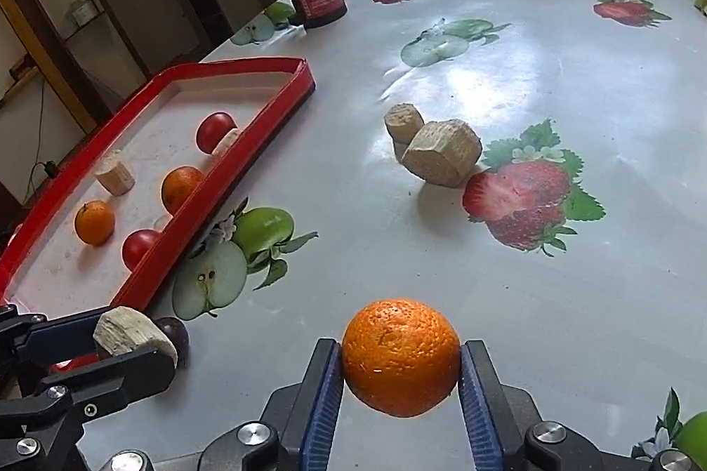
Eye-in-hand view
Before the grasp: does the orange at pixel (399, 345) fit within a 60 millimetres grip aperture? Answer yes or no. yes
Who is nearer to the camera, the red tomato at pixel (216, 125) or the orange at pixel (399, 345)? orange
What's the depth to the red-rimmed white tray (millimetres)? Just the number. 279
